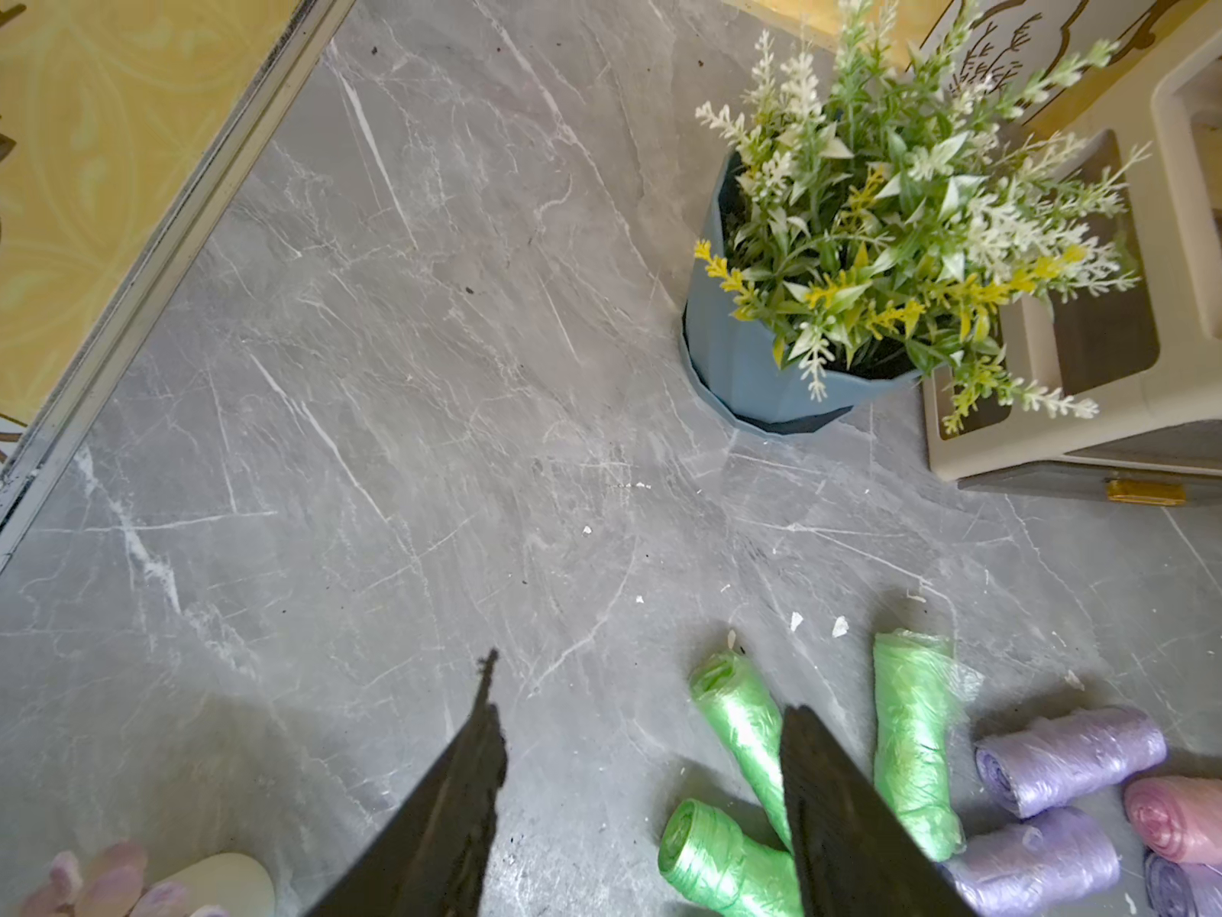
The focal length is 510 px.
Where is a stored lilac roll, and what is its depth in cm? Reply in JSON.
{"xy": [1071, 756], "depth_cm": 29.2}
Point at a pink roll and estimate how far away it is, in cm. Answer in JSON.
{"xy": [1199, 819], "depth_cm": 29.4}
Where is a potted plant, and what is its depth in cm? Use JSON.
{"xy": [884, 224], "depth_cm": 19.3}
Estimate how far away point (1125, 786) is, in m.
0.325
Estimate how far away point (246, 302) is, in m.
0.308
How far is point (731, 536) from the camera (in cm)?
32.3
